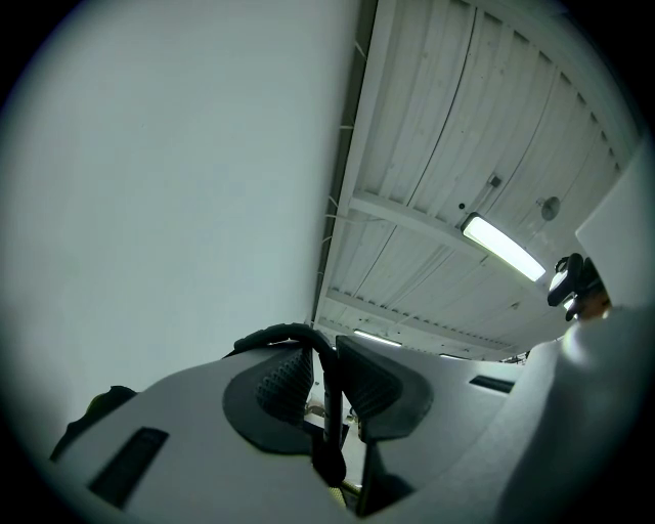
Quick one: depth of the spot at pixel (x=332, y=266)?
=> around 6.3 ft
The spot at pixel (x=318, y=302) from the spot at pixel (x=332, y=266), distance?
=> around 3.7 ft
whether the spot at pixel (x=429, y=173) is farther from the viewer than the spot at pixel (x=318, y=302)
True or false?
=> false
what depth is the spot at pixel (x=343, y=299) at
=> around 8.7 ft
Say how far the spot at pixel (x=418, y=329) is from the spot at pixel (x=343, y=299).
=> around 4.9 ft
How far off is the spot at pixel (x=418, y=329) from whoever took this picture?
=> around 8.0 ft
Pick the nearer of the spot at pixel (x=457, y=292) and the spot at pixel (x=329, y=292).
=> the spot at pixel (x=457, y=292)
